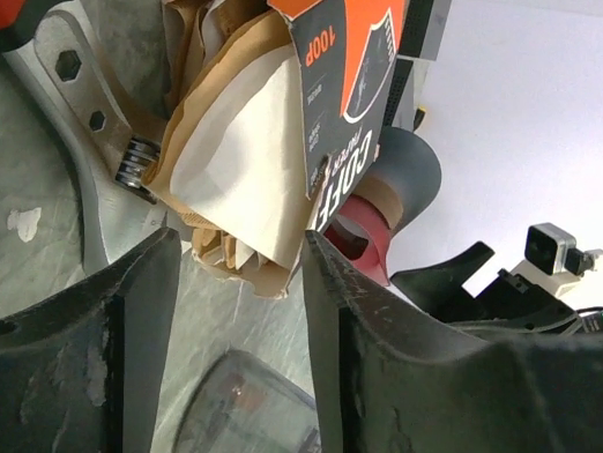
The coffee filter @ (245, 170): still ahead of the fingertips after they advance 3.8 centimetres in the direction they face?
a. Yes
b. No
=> b
